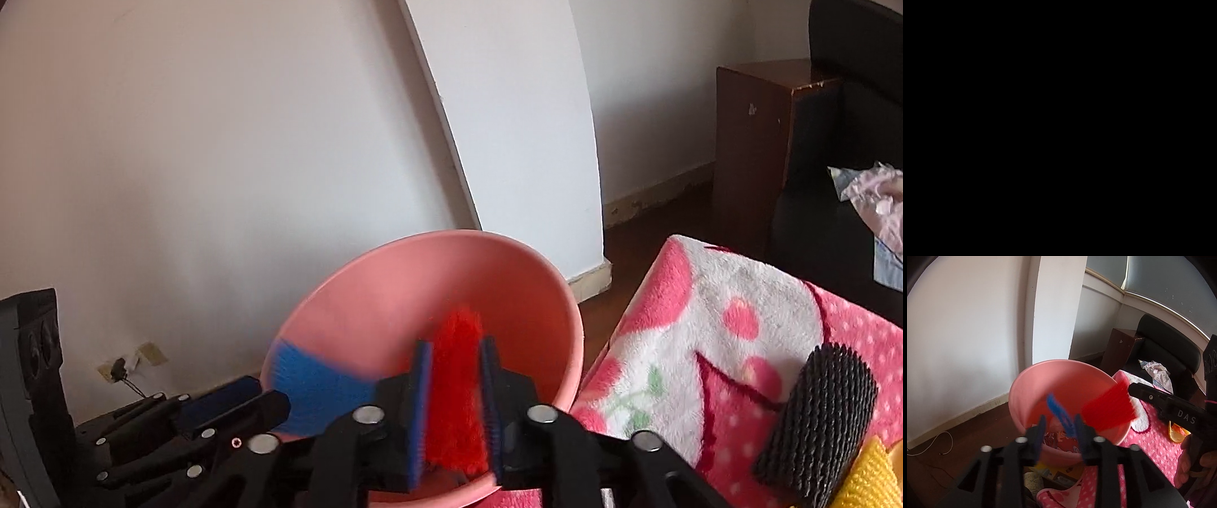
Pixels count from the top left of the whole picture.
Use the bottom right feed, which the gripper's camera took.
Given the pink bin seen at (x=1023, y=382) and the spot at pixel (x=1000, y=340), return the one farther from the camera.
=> The spot at pixel (x=1000, y=340) lies farther out.
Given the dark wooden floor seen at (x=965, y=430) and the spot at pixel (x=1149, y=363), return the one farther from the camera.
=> The spot at pixel (x=1149, y=363) lies farther out.
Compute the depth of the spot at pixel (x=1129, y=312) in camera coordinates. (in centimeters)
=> Its depth is about 109.2 cm.
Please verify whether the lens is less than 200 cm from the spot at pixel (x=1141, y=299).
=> yes
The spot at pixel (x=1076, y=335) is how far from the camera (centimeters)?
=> It's roughly 105.1 cm from the lens.
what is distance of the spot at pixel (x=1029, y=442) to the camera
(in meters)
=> Close to 0.076 m.
